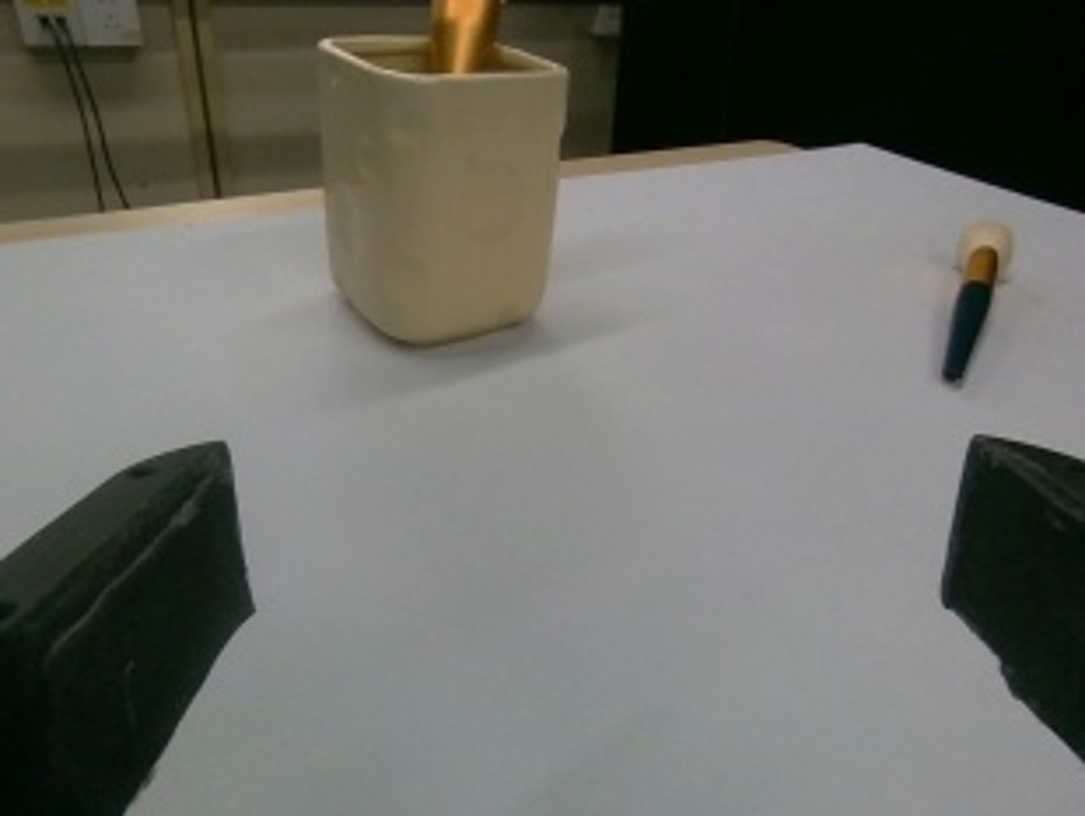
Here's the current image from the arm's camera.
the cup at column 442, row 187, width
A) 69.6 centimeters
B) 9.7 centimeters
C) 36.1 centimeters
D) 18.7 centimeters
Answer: B
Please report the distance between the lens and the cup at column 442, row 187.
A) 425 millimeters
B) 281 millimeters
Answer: B
